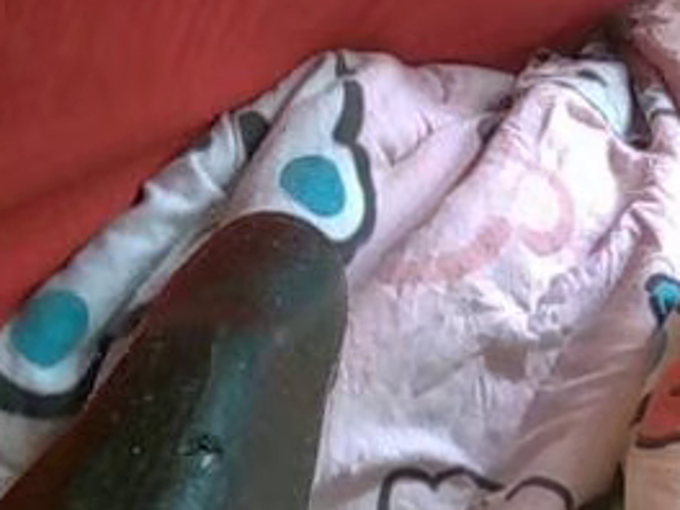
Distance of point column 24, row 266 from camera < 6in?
No
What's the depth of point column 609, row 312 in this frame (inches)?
17.0
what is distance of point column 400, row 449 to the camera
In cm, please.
38.4
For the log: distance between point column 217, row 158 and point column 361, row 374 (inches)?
4.0
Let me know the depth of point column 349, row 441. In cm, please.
36.8
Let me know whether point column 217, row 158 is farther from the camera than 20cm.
Yes
